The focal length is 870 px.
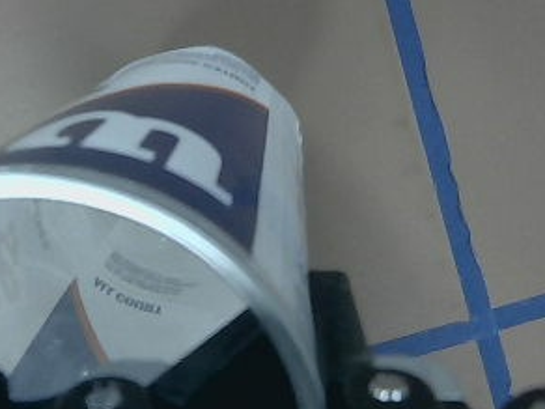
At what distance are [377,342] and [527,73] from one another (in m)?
0.119

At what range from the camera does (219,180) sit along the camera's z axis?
0.494 ft

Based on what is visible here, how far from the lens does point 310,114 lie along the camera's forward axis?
33.3 cm

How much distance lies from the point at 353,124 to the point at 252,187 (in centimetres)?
18.1

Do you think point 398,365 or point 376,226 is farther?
point 376,226

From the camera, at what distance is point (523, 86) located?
0.336 meters

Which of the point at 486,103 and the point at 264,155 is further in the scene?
the point at 486,103

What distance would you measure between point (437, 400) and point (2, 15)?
0.261 meters

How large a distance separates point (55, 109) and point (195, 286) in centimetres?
12.7

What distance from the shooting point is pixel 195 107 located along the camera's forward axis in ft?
0.604

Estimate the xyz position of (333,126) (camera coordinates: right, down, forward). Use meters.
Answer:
(0.023, -0.030, 0.334)

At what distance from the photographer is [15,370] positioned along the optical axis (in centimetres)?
18.2

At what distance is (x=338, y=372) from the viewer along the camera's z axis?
121 mm

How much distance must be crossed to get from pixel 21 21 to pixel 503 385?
234 millimetres

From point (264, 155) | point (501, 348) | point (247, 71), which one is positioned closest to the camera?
point (264, 155)

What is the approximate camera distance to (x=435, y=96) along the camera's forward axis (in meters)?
0.335

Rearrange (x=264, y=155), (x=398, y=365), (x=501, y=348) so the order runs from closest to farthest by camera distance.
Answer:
(x=398, y=365) < (x=264, y=155) < (x=501, y=348)

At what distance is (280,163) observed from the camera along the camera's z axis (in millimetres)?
196

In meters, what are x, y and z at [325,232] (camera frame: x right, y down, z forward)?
(0.020, 0.011, 0.340)

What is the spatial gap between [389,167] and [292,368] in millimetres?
214

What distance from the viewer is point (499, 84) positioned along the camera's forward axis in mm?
336

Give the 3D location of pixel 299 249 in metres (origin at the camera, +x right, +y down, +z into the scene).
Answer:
(0.005, 0.008, 0.165)
